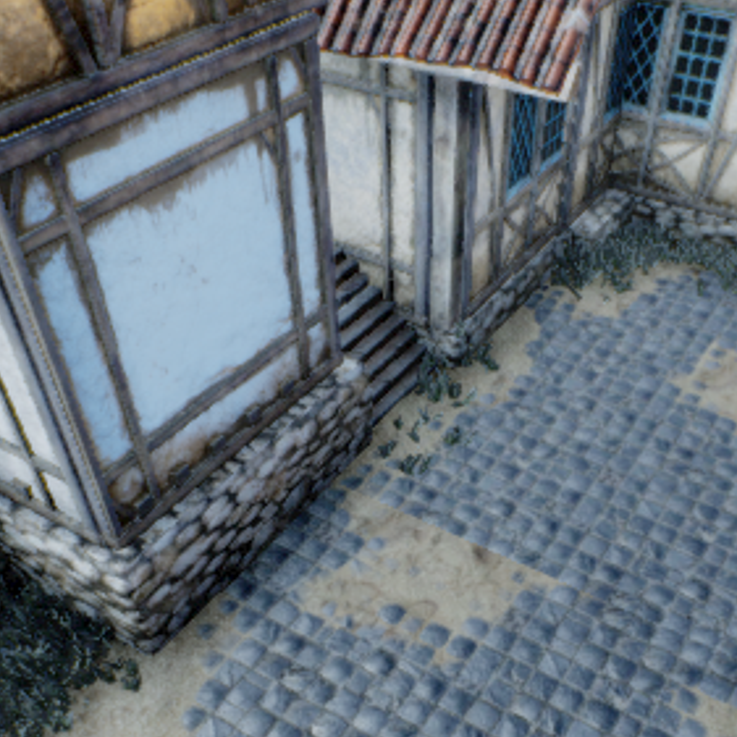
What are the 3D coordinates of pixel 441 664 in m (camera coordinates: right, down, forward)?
(0.62, 2.50, 6.66)

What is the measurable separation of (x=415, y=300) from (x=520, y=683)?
4874 millimetres

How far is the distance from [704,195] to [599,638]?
7.67 m

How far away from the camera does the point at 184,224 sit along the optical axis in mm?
6313

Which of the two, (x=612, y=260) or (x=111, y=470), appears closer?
(x=111, y=470)

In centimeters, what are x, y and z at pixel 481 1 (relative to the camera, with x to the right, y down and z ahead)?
(102, -303, 807)

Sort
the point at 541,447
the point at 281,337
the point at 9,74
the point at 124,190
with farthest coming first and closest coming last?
the point at 541,447 → the point at 281,337 → the point at 124,190 → the point at 9,74

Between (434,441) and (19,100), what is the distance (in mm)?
5205

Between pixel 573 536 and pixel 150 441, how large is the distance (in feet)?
13.1

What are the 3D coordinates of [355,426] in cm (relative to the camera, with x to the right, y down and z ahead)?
(-11, 65, 864)

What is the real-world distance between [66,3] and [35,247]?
1298 millimetres

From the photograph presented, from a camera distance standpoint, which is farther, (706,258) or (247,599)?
(706,258)

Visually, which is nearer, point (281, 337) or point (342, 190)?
point (281, 337)

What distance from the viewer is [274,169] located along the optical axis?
6.97 meters

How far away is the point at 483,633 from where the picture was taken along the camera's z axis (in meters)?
6.91

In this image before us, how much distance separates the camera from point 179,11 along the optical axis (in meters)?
5.94

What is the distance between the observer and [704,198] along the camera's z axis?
40.3 feet

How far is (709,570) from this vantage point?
24.3 ft

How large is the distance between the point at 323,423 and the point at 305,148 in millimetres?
2388

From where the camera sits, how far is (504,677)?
652cm

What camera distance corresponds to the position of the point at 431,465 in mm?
8739

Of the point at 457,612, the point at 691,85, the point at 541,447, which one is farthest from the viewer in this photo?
the point at 691,85

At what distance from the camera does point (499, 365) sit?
10.0 metres
